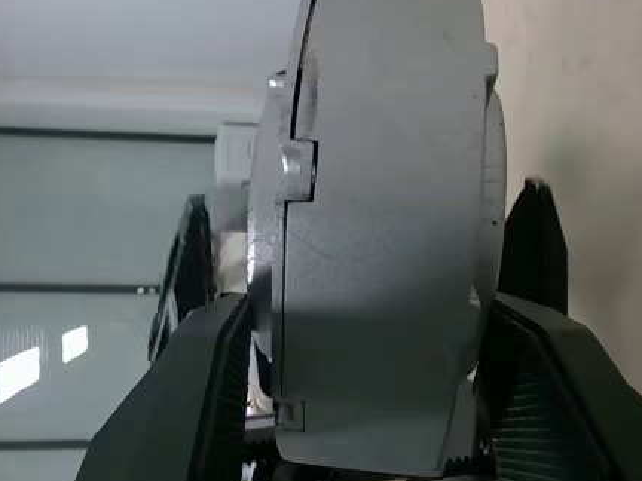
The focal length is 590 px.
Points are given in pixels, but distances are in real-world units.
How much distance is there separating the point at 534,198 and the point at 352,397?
100 mm

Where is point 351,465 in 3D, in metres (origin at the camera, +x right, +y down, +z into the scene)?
(0.005, 0.037, 0.097)

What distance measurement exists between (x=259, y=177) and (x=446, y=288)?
3.1 centimetres

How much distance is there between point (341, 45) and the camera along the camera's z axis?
0.284 feet

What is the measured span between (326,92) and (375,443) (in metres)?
0.054

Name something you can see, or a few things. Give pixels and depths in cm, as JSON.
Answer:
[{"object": "lid", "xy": [297, 169], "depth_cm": 8.0}]

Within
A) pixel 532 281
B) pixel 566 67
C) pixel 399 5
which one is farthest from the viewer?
pixel 566 67

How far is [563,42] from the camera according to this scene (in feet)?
0.824

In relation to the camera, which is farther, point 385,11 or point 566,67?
point 566,67

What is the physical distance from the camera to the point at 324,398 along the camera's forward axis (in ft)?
0.290

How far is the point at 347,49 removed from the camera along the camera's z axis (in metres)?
0.086

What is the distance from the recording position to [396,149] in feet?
0.263

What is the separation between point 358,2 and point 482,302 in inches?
1.94

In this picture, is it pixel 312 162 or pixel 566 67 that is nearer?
pixel 312 162

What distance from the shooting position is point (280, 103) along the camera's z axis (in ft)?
0.277

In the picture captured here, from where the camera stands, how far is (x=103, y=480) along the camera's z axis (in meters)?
0.060

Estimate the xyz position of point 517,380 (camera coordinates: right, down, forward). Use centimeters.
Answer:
(2.6, 1.9, 8.0)

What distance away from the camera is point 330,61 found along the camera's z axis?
0.085 meters
